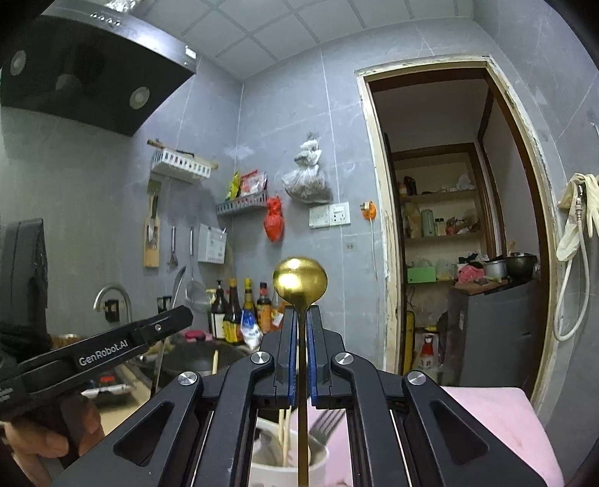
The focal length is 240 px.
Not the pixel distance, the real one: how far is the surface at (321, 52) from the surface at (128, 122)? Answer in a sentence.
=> As the crow flies, the surface at (321, 52) to the surface at (128, 122) is 110.0 cm.
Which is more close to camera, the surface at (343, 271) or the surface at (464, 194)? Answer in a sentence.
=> The surface at (343, 271) and the surface at (464, 194) differ in depth, and the closer of them is the surface at (343, 271).
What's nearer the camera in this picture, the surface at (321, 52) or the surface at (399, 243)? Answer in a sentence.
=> Of the two, the surface at (321, 52) and the surface at (399, 243), the one nearest the camera is the surface at (399, 243).
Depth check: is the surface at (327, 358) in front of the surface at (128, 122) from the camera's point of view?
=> yes
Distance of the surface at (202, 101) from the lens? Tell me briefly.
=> The surface at (202, 101) sits 103.1 cm from the camera.
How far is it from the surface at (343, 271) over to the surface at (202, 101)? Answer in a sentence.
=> The real-world distance between the surface at (343, 271) and the surface at (202, 101) is approximately 113.3 cm.
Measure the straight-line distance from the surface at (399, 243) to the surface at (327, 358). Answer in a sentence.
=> The surface at (399, 243) and the surface at (327, 358) are 84.7 cm apart.
